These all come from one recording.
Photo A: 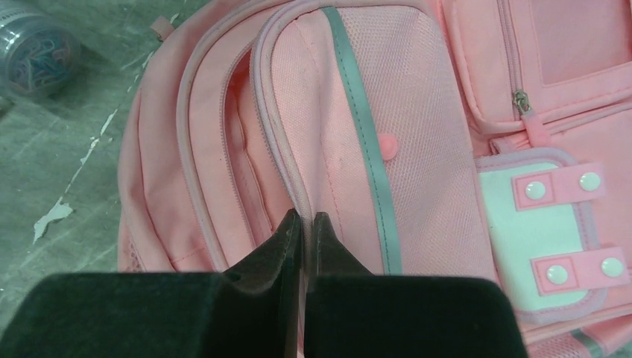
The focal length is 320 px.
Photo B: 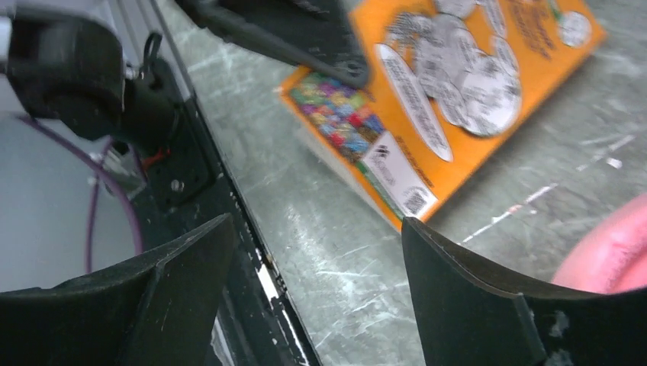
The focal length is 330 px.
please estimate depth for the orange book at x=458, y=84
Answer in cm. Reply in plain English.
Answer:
The orange book at x=458, y=84 appears at a camera distance of 20 cm.
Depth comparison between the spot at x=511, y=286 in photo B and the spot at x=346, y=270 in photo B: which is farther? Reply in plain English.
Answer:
Seen from the camera, of the spot at x=511, y=286 in photo B and the spot at x=346, y=270 in photo B the further one is the spot at x=346, y=270 in photo B.
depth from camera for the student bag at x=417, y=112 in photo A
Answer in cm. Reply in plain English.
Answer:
The range from the camera to the student bag at x=417, y=112 in photo A is 18 cm.
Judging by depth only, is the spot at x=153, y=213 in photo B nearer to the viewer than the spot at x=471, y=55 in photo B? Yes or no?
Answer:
no
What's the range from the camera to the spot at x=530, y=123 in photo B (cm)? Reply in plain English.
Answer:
The distance from the camera to the spot at x=530, y=123 in photo B comes out to 25 cm.
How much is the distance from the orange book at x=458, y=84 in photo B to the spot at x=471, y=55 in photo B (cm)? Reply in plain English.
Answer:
The spot at x=471, y=55 in photo B lies at a distance from the orange book at x=458, y=84 in photo B of about 2 cm.
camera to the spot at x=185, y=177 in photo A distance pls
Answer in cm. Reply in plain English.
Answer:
The spot at x=185, y=177 in photo A sits 18 cm from the camera.
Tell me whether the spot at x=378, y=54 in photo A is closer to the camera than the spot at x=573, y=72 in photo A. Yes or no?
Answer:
yes
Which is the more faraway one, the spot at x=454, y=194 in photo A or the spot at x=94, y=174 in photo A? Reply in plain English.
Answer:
Between the spot at x=454, y=194 in photo A and the spot at x=94, y=174 in photo A, the greater distance from the camera belongs to the spot at x=94, y=174 in photo A.
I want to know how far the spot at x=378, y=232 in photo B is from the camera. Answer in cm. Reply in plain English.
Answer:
The estimated depth of the spot at x=378, y=232 in photo B from the camera is 27 cm.
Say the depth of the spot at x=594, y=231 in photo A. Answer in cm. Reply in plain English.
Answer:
Seen from the camera, the spot at x=594, y=231 in photo A lies at a depth of 22 cm.
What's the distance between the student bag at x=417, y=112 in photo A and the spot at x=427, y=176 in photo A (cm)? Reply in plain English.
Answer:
distance from the student bag at x=417, y=112 in photo A to the spot at x=427, y=176 in photo A is roughly 4 cm
